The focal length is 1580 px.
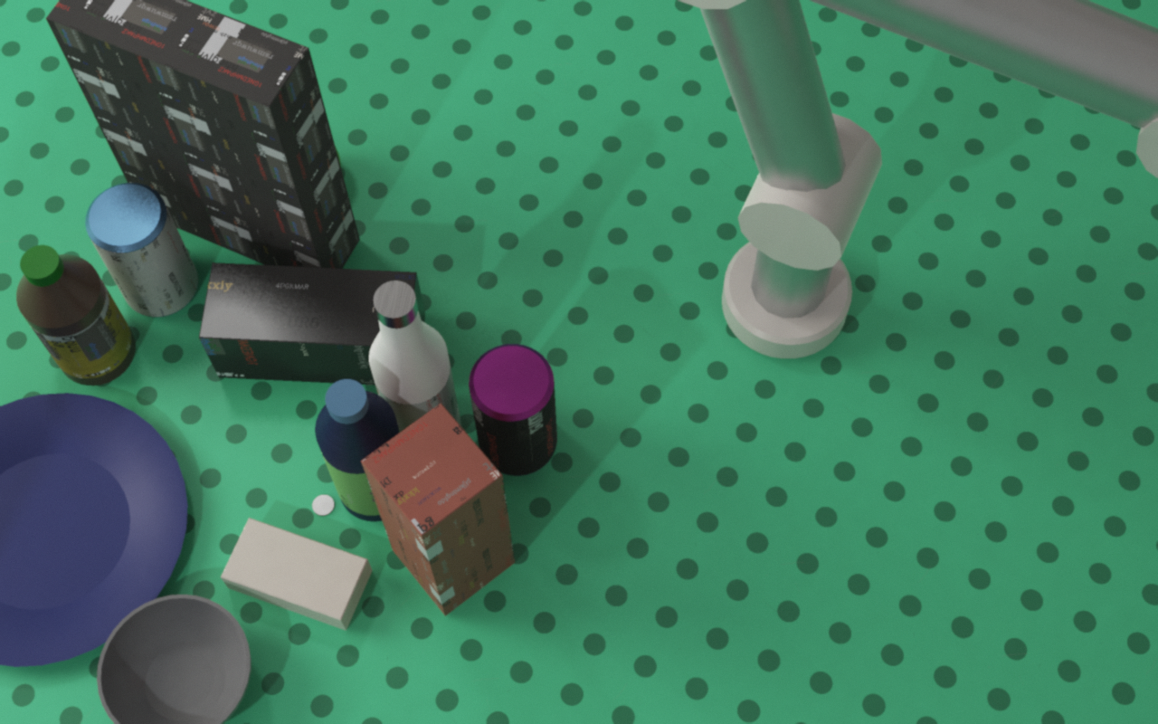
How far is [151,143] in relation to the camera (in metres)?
1.28

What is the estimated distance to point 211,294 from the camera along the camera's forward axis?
1302mm

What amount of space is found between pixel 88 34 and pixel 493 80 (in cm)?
42.7

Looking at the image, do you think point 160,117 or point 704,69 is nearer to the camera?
point 160,117

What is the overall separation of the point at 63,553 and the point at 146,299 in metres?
0.22

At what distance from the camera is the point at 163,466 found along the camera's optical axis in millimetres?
1304

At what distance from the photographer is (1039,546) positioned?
128.4cm

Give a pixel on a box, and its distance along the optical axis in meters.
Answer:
[214,125], 1.202 meters

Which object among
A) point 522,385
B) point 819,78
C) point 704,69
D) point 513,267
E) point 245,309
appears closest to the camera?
point 819,78

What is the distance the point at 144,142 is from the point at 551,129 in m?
0.37

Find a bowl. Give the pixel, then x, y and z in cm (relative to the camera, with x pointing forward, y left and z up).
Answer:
(175, 663), at (124.4, 31.8, -23.7)

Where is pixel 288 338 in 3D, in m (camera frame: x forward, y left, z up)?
(1.284, 0.236, 0.019)

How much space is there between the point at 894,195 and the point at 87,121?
0.75 meters

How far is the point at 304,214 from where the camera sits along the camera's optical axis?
1.27 metres

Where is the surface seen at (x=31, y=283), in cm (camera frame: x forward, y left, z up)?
(123.9, 42.9, 6.1)

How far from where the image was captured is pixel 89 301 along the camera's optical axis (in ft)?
4.13

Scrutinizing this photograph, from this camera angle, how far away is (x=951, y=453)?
4.328 ft

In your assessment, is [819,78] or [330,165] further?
[330,165]

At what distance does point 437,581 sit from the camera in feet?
3.88
